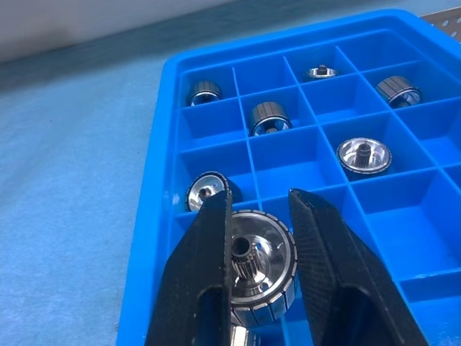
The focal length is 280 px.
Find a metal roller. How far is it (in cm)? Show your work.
Position in the image: (262, 259)
Endpoints: (263, 213), (263, 324)
Apparent size = 324 - 213 = 111 px
True size ≈ 4.1 cm
Depth = focal length * true size / apparent size = 280 * 4.1 / 111 = 10.3 cm
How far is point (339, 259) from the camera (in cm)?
6.4
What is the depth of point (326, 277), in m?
0.07
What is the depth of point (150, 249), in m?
0.13
